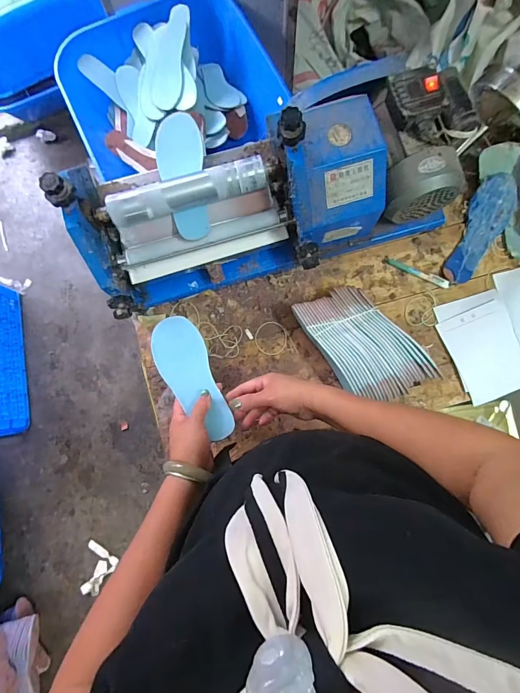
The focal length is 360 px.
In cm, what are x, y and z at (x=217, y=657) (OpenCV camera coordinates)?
(-2.1, 14.9, 17.3)

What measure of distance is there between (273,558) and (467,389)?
0.634 metres

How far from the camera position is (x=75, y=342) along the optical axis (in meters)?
1.449

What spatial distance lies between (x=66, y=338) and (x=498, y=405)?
153.8 cm

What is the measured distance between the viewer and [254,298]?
74.7cm

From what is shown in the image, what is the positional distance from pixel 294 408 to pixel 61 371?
1.257 m

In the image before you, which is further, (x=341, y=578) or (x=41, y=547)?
(x=41, y=547)

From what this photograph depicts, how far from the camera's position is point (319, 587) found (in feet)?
0.582

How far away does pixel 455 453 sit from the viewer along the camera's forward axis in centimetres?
36.6

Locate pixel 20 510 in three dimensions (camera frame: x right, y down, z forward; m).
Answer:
(-0.892, 0.613, 1.347)

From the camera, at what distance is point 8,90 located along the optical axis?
4.531ft

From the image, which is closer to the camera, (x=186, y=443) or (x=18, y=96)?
(x=186, y=443)

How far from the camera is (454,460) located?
1.204 ft

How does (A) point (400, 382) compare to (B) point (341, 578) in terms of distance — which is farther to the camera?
(A) point (400, 382)

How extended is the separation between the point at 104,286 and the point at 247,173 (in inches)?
11.69

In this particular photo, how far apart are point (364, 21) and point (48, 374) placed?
177.6cm

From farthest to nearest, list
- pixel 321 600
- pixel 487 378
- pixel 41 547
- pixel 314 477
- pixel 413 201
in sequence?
pixel 41 547 → pixel 487 378 → pixel 413 201 → pixel 314 477 → pixel 321 600

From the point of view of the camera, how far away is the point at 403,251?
2.499 feet

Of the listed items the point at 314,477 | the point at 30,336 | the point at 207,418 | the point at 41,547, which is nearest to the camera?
the point at 314,477

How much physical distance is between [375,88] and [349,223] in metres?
0.236

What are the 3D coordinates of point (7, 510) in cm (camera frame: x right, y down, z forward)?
(-93.9, 61.0, 134.1)

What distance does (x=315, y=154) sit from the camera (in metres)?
0.556

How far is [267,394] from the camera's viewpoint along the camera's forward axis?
20.07 inches
